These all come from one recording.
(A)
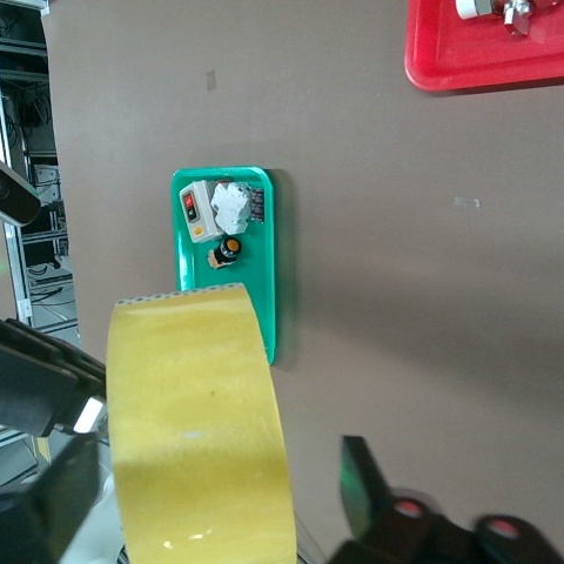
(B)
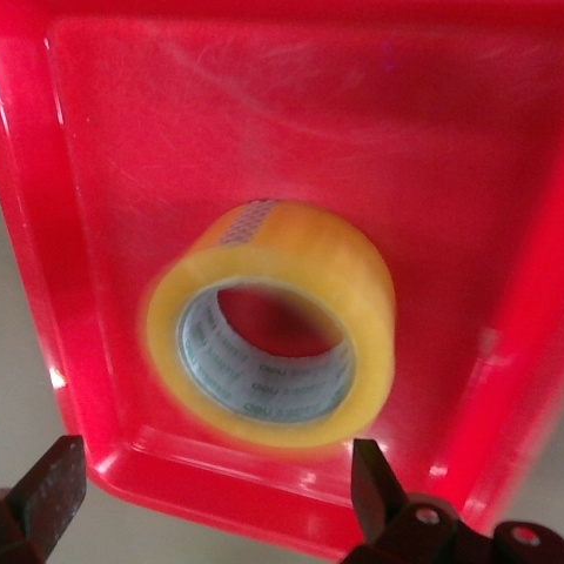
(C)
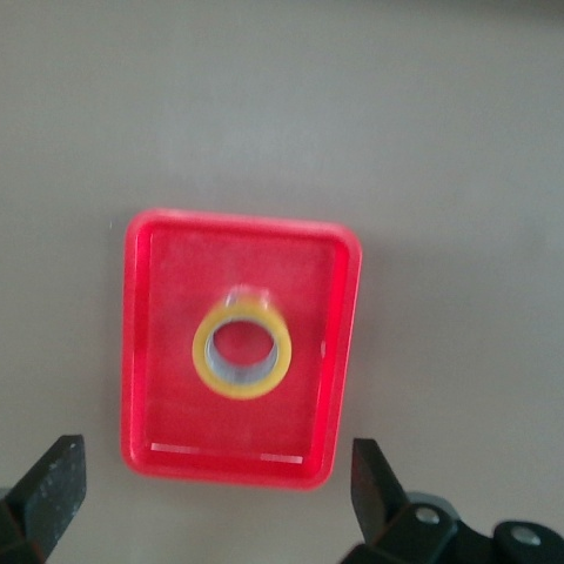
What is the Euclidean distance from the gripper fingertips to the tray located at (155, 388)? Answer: About 0.429 m.
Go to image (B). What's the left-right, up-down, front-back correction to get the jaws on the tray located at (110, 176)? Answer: Go 0.061 m to the left, 0.106 m up and 0.079 m forward.
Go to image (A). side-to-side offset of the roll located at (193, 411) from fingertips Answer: My estimate is 0.009 m to the left.
